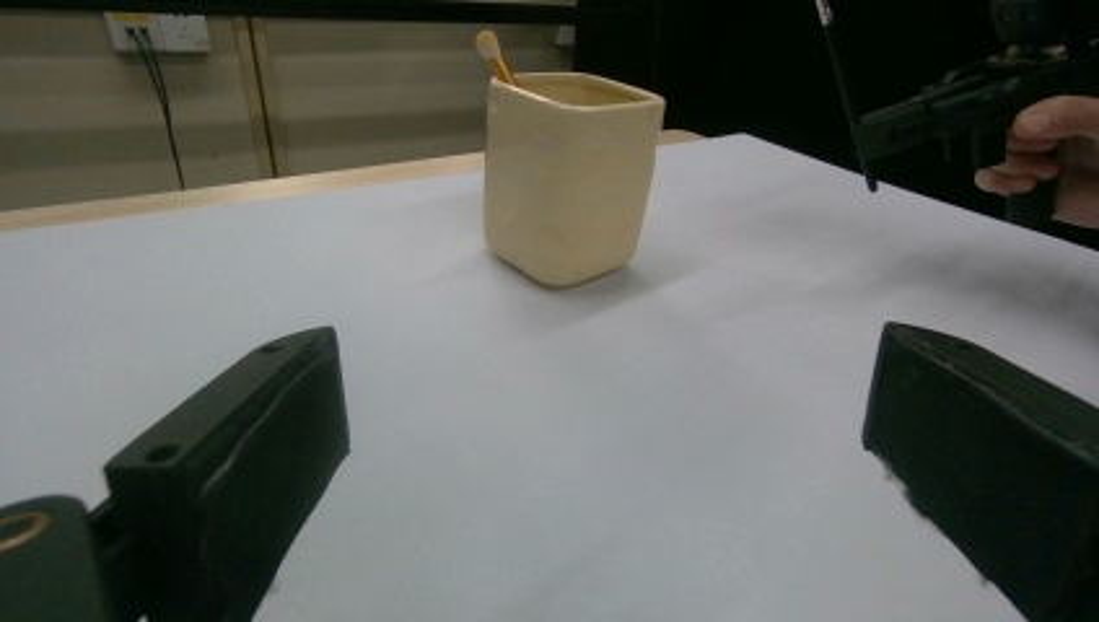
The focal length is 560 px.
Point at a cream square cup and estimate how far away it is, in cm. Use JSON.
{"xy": [574, 123], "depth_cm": 28.4}
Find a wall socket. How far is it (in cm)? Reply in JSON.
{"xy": [177, 32], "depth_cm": 114.4}
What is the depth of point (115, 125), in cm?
114.8
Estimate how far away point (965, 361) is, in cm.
6.9
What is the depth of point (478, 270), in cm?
35.8
